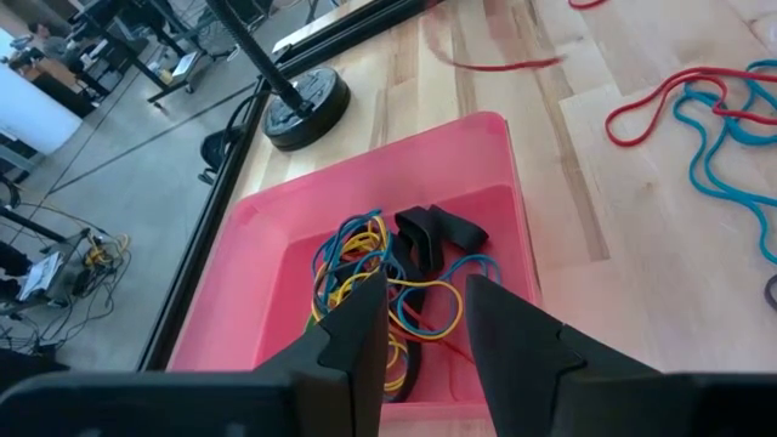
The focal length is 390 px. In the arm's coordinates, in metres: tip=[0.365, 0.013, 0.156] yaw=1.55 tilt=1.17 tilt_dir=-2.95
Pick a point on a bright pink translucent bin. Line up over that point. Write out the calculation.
Bright pink translucent bin: pixel (446, 168)
Going straight down, the gripper lands at: (539, 435)
Gap right in the picture ≈ -0.016 m
Gap up in the picture ≈ 0.179 m
Picture right, in the arm's axes = (cos(yaw), sin(yaw)) = (cos(1.55), sin(1.55)) = (0.021, 1.000)
Picture up, in the arm's axes = (-sin(yaw), cos(yaw)) = (-1.000, 0.021)
Move = gap right × picture right + gap up × picture up = -0.016 × (0.021, 1.000) + 0.179 × (-1.000, 0.021) = (-0.179, -0.012) m
Goal = tip + move = (0.365, 0.013) + (-0.179, -0.012) = (0.186, 0.001) m
Distance to move = √((-0.179)² + (-0.012)²) = 0.179 m
Lined up before moving (within 0.02 m)? 0.179 ≥ 0.02, so no
